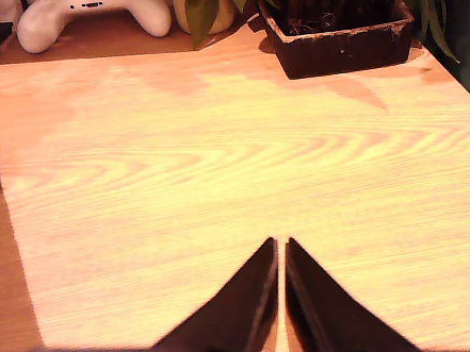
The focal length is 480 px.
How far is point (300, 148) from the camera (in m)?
0.36
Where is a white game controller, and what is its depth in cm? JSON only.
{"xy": [64, 3], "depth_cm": 52.7}
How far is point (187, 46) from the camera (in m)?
0.52
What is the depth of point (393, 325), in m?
0.24
